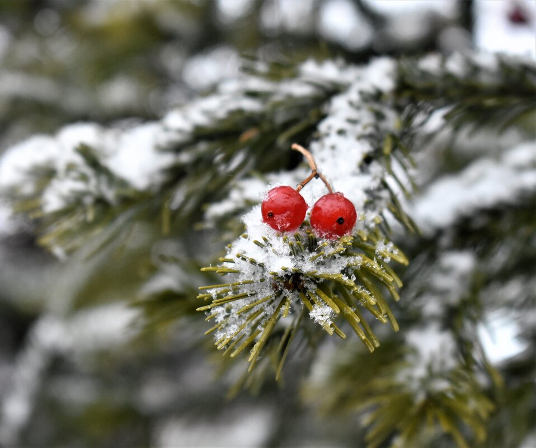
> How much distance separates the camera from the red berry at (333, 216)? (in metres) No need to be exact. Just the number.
0.14
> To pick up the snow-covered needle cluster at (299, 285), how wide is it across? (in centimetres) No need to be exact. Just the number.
4
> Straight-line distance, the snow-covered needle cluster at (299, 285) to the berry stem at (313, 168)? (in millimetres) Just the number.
27
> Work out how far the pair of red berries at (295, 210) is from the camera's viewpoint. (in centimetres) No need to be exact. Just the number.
14
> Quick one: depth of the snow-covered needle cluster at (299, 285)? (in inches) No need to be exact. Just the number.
5
